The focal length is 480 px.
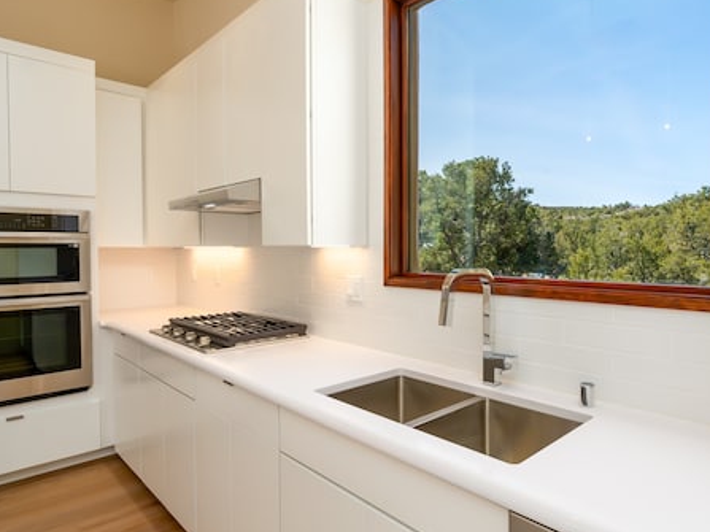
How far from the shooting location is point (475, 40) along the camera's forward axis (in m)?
1.77

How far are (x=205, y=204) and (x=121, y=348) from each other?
1048 millimetres

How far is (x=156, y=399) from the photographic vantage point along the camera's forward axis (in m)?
2.40

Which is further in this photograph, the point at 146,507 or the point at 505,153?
the point at 146,507

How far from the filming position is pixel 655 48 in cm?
129

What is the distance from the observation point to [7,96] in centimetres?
264

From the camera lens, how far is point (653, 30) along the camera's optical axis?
129cm

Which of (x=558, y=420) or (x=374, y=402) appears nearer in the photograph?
(x=558, y=420)

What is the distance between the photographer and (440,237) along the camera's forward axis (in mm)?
1935

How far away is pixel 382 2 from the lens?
1957 mm

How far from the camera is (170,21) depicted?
12.6ft

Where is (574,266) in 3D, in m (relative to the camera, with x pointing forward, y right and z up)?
(1.47, 0.70, 0.00)

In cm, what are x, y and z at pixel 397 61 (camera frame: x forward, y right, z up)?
(197, 18, 85)

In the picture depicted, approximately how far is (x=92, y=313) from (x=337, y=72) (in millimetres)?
2050

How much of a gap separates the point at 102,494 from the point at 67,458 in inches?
16.8

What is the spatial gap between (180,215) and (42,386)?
1174 mm

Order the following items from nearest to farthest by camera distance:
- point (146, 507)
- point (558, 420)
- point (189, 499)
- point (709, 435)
point (709, 435) → point (558, 420) → point (189, 499) → point (146, 507)

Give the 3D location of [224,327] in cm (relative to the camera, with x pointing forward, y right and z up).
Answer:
(231, -60, -29)

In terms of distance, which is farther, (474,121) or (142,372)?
(142,372)

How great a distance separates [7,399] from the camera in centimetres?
269

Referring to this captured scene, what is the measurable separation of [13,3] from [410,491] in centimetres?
369

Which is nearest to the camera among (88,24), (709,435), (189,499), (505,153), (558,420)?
(709,435)

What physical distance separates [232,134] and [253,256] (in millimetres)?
757
